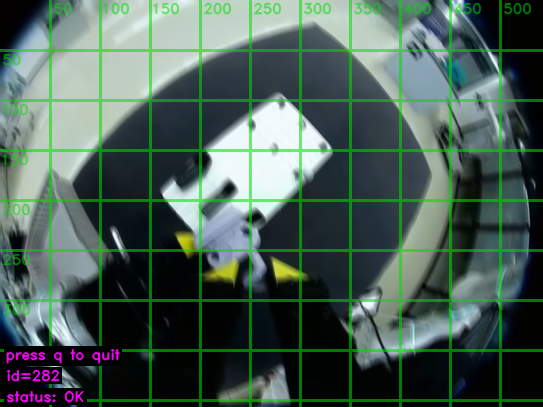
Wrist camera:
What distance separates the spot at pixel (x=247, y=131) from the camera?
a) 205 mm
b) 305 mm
b
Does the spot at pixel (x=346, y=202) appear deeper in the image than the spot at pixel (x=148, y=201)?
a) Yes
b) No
a
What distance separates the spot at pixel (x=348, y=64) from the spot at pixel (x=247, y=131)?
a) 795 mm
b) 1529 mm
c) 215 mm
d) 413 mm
d
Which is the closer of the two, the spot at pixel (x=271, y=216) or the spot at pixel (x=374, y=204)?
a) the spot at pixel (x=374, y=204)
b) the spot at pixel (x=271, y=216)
b
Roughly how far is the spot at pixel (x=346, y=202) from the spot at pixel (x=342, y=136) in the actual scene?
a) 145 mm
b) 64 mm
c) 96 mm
a
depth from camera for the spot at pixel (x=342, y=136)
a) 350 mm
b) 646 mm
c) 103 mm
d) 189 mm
a
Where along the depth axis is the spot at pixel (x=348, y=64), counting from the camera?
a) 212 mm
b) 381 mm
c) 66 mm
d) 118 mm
b
